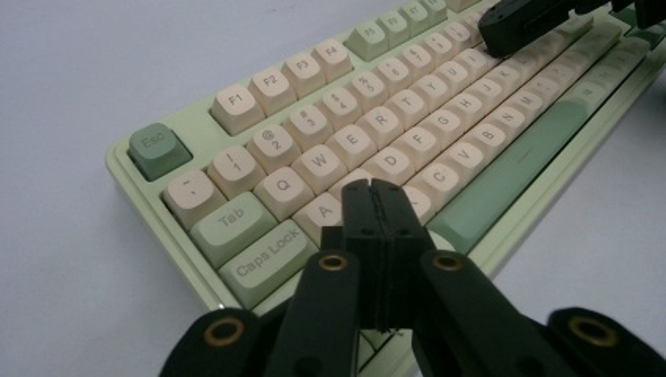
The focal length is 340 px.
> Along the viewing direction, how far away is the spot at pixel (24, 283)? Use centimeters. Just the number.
13.6
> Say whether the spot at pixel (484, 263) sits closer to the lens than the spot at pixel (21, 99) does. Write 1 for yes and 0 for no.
1
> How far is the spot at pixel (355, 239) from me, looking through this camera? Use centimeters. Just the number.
7.1
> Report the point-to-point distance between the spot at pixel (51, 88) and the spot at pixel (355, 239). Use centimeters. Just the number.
22.4
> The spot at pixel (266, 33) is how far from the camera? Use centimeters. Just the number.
24.2
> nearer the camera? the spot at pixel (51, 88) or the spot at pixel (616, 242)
spot at pixel (616, 242)
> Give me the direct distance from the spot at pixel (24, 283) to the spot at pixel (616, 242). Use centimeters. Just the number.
26.3
